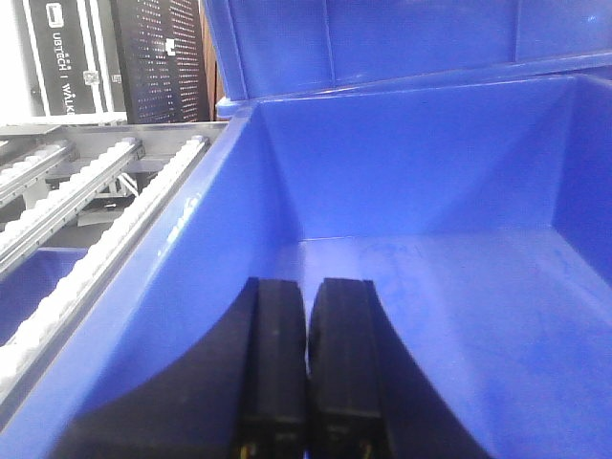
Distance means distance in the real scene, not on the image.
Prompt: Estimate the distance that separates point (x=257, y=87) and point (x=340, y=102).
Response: 9.7 cm

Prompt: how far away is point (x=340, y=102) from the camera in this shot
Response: 48.3 cm

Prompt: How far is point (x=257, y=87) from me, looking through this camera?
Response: 51.7 cm

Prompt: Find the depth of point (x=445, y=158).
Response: 49.9 cm

